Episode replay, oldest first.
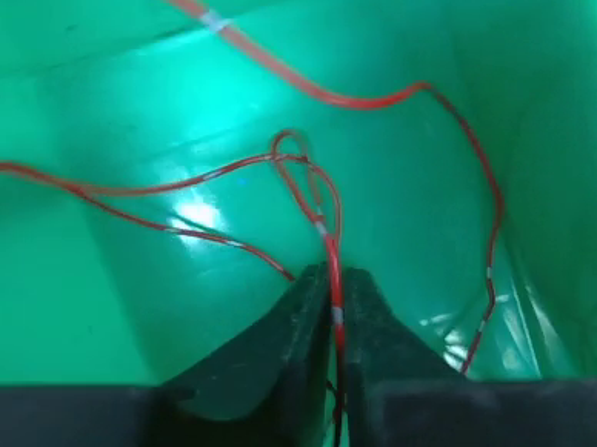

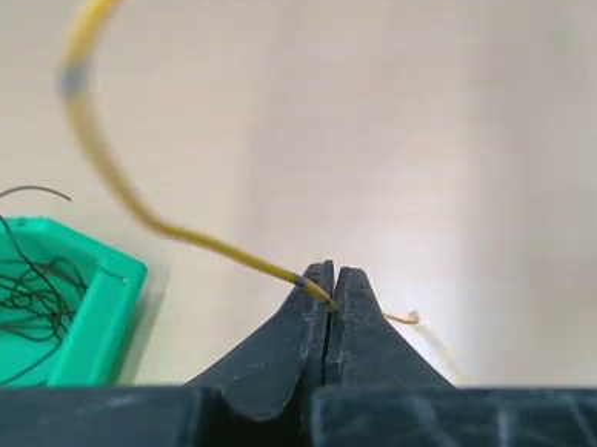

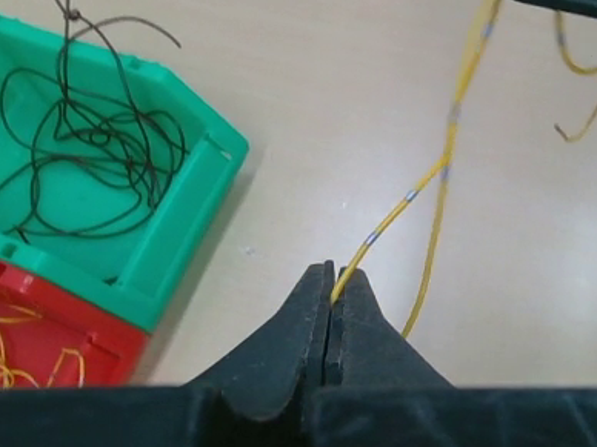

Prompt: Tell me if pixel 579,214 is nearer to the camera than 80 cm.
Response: Yes

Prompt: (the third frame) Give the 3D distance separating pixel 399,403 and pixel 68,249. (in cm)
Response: 36.0 cm

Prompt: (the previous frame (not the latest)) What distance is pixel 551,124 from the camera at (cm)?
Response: 39.6 cm

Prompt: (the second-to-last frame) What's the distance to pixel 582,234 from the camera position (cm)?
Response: 34.6 cm

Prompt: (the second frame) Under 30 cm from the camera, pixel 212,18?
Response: No

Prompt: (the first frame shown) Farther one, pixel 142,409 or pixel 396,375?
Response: Pixel 396,375

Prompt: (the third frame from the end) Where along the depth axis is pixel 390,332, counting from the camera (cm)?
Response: 9.8 cm

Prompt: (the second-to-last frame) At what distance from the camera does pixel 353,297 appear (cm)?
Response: 11.8 cm

